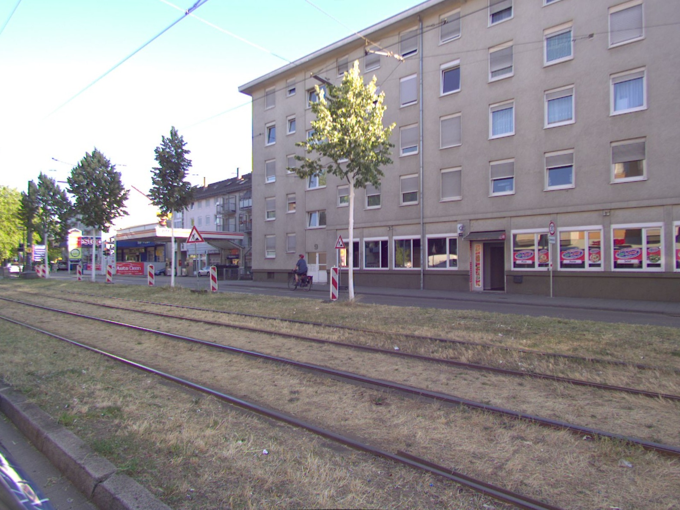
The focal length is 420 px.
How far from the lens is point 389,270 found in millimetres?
24070

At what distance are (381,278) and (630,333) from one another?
1709 centimetres

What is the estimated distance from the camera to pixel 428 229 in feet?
74.0

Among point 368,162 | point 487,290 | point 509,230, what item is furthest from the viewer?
point 487,290

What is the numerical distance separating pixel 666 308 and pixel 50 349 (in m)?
17.0

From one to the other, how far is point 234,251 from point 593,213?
1944 inches

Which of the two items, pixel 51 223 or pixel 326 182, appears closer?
pixel 326 182

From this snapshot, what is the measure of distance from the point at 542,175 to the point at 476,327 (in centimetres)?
1272

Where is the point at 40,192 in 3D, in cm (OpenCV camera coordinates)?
(-2240, -454, 3180)

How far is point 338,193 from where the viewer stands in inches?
1054

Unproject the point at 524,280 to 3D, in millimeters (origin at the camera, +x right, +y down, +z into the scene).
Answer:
(8430, 1145, 19299)

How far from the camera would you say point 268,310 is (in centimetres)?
1275

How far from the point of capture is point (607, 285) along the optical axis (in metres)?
17.2

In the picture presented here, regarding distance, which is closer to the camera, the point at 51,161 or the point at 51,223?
the point at 51,161

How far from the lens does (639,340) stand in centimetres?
715

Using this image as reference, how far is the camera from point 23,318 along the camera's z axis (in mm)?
11298

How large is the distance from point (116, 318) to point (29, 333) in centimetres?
264

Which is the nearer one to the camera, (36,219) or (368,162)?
(368,162)

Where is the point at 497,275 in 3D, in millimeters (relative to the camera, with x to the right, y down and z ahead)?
(8782, 1116, 23579)

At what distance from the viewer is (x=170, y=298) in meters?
17.0

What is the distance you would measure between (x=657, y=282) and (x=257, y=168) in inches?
1000

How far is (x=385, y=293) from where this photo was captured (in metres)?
21.3

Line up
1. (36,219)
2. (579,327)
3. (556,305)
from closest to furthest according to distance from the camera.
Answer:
1. (579,327)
2. (556,305)
3. (36,219)
